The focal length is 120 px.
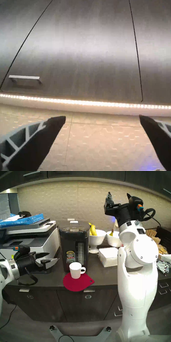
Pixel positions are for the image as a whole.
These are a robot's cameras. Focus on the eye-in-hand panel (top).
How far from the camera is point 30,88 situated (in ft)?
1.236

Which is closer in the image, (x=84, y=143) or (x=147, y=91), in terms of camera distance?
(x=147, y=91)

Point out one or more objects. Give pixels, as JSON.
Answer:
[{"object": "warm LED strip", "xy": [100, 103]}]

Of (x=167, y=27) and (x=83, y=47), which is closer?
(x=83, y=47)

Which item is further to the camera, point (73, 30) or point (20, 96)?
point (20, 96)

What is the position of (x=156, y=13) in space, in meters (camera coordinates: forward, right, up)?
(0.537, 0.363, 0.382)

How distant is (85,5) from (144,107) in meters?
0.606

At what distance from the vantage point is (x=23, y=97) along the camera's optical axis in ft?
1.711

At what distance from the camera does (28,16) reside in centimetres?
60.7

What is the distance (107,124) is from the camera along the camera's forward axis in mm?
631

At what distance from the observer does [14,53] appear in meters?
0.466

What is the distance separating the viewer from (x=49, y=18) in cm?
56.8

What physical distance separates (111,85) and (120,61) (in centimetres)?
10.4

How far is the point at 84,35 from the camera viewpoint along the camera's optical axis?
18.85 inches

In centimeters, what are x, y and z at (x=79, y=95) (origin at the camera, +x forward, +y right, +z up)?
(34.8, -1.8, -3.0)

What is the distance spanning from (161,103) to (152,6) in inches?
23.00

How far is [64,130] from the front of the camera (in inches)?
25.30
